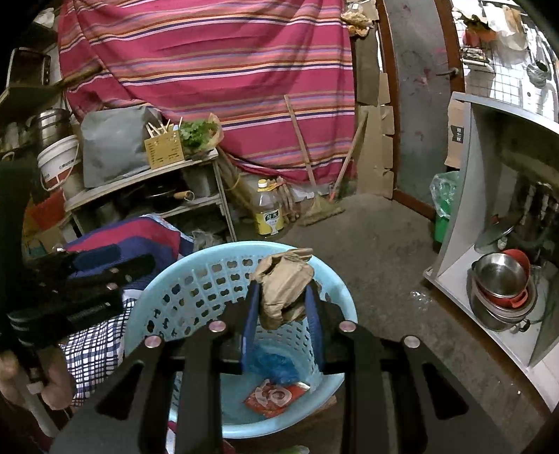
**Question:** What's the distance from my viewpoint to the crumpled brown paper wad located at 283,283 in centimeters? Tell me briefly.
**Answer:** About 11.9 cm from the camera.

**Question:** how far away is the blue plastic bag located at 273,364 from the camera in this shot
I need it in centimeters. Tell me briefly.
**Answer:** 32.4 cm, roughly.

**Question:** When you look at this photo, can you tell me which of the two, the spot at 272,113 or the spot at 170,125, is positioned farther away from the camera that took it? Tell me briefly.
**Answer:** The spot at 272,113 is deeper.

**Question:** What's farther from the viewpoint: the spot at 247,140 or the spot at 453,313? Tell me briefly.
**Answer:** It would be the spot at 247,140.

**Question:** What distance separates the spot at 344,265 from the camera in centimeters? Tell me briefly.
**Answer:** It's 98.1 cm away.

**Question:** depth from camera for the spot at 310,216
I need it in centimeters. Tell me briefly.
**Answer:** That's 135.1 cm.

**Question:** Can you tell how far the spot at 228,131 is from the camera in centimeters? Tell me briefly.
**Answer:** Approximately 114.9 cm.

